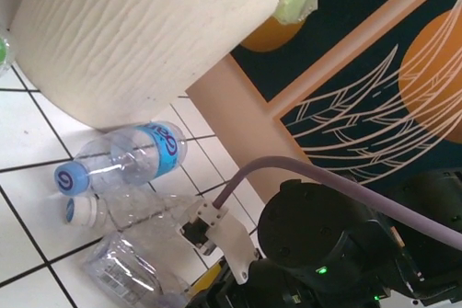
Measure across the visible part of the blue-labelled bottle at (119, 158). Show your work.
Physical size ≈ 6.3 cm
Edge pixels: (114, 131), (124, 183)
Size in pixels = √((124 - 114)² + (183 - 131)²) = 53 px
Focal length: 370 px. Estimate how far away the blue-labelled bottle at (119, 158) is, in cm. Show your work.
Depth = focal length × physical size / size in pixels = 370 × 6.3 / 53 = 44.0 cm
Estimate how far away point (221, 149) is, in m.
0.74
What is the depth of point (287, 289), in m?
0.28
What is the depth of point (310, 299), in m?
0.28
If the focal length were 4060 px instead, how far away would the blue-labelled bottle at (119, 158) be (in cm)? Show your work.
Depth = focal length × physical size / size in pixels = 4060 × 6.3 / 53 = 482.6 cm
